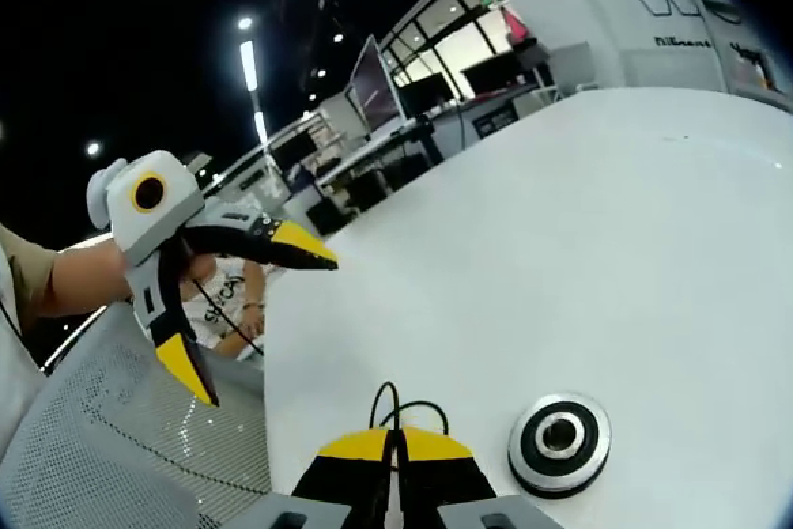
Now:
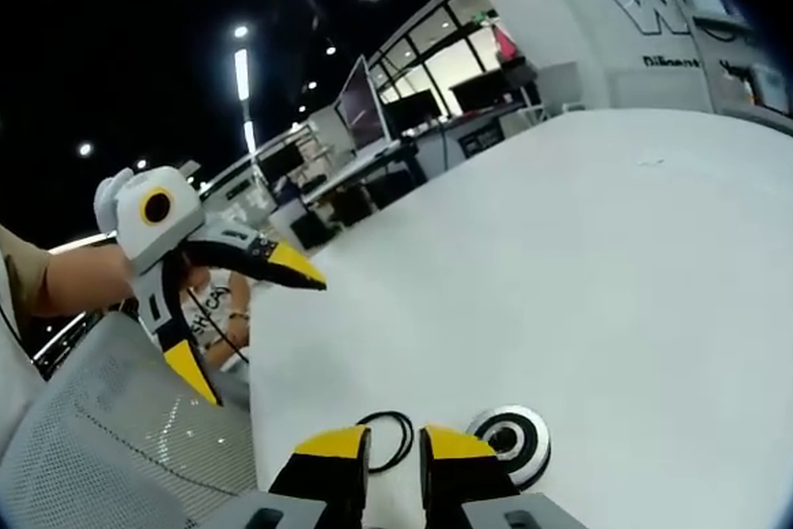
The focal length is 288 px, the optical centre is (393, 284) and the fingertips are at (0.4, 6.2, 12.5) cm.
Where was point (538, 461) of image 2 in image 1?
[598, 459]
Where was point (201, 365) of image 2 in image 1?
[195, 360]
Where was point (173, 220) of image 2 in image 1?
[168, 206]
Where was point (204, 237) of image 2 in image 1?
[203, 222]
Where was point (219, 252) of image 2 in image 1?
[220, 236]
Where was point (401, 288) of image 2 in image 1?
[423, 270]
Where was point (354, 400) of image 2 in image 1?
[372, 392]
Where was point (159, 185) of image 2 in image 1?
[151, 169]
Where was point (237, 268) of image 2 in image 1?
[241, 253]
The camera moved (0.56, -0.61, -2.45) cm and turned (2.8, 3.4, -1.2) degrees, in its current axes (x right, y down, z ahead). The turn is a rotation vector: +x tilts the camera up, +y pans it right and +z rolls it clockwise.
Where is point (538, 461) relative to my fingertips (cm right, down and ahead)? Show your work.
In image 1: (598, 459)
Lens distortion: too large to triangulate
Depth by eye ≈ 9.4 cm
Right of the camera ≈ 6.1 cm
Down from the camera ≈ 7.5 cm
Offset = (right, down, depth) - fingertips = (6.1, 7.5, 9.4) - (0.4, 6.2, 12.5) = (5.7, 1.3, -3.1) cm
Between the fingers? no
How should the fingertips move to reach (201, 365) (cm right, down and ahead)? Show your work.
In image 1: (195, 360)
Lens distortion: too large to triangulate
Depth by eye ≈ 14.3 cm
Right of the camera ≈ -11.7 cm
Down from the camera ≈ 4.9 cm
Offset = (right, down, depth) - fingertips = (-11.7, 4.9, 14.3) - (0.4, 6.2, 12.5) = (-12.1, -1.3, 1.8) cm
Between the fingers? no
